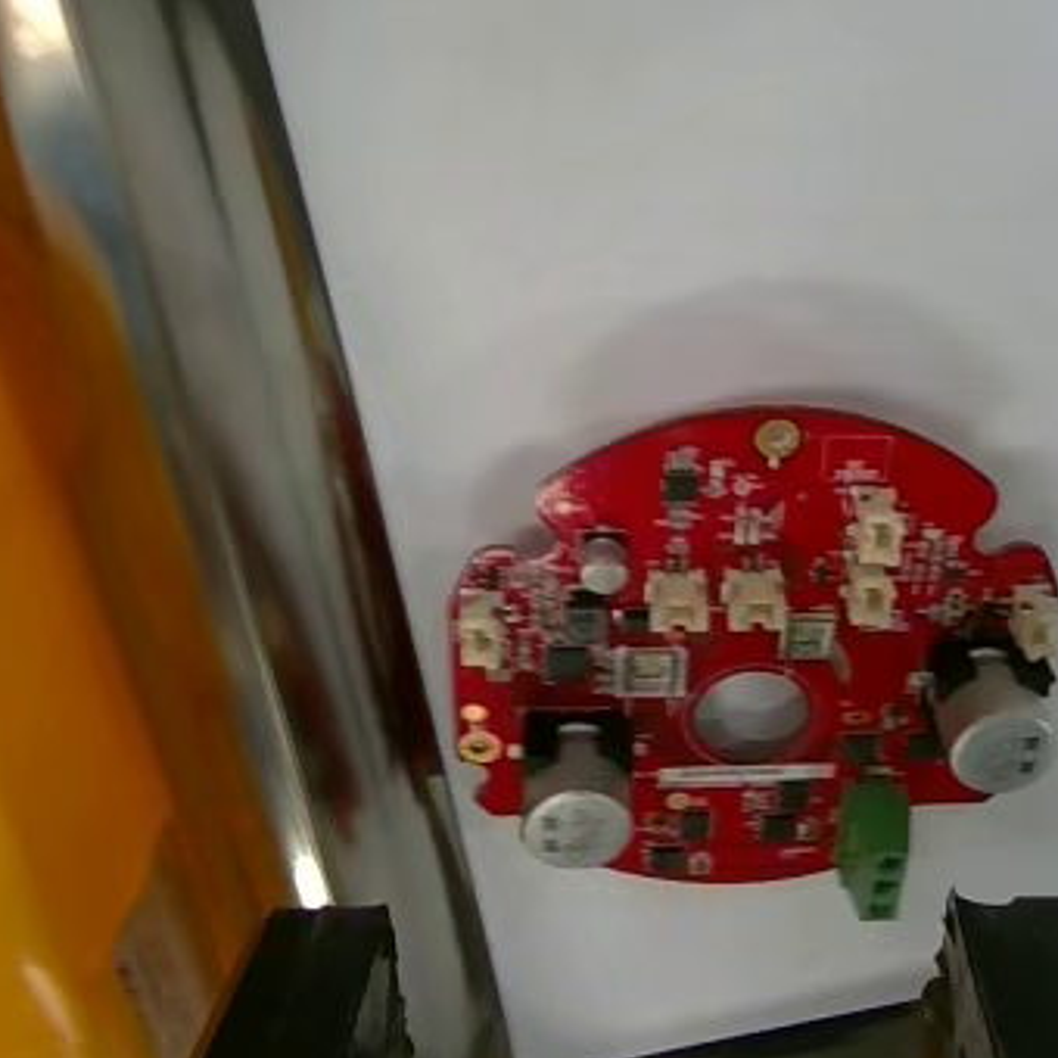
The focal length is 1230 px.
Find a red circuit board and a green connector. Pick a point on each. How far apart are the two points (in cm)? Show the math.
Red circuit board: at (686, 524), depth ≈ 17.2 cm
Green connector: at (879, 819), depth ≈ 19.1 cm
Offset in the image plane ≈ 5.8 cm
Depth offset = 19.1 − 17.2 = 1.9 cm
Distance = √(offset in the image plane² + depth offset²) = √(5.8² + 1.9²) = 6.1 cm
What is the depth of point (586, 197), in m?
0.171
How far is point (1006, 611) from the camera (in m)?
0.183
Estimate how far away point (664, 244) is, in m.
0.174
